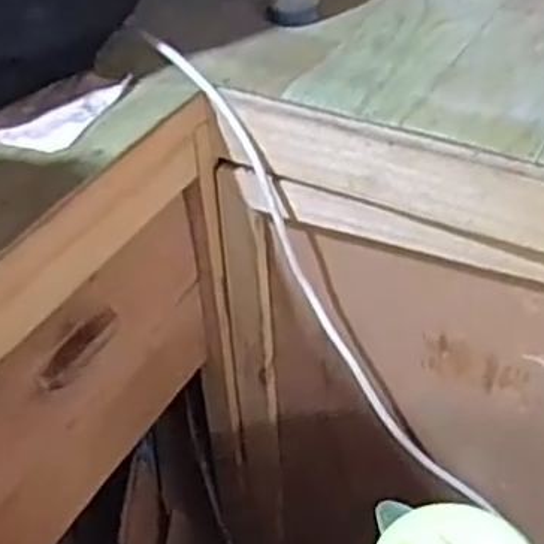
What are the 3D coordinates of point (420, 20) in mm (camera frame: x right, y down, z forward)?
(159, -269, 905)

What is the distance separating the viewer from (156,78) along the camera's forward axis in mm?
826

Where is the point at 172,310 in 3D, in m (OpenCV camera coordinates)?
(-0.112, 0.043, 0.955)

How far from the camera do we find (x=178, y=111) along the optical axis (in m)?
0.800

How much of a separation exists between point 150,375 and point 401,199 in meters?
0.371

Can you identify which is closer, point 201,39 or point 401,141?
point 401,141

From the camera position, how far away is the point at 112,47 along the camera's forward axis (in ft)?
2.924

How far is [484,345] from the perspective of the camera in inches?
33.92

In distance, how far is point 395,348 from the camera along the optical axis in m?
0.930

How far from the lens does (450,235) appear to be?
78.7 centimetres

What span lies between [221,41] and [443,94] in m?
0.295

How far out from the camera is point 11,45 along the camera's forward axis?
758mm

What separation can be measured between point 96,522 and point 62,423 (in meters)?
0.245

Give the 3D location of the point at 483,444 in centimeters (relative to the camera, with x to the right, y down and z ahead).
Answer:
(23.3, 19.0, 94.2)

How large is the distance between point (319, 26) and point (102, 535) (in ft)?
2.071

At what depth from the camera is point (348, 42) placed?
0.870m

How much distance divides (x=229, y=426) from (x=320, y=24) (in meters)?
0.529

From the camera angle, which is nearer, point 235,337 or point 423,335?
point 423,335

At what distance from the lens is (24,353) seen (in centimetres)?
72.0

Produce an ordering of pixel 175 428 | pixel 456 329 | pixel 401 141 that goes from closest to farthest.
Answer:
1. pixel 401 141
2. pixel 456 329
3. pixel 175 428

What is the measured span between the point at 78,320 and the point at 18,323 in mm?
71

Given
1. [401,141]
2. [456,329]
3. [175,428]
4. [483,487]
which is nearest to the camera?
[401,141]

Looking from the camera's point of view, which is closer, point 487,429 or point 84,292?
point 84,292
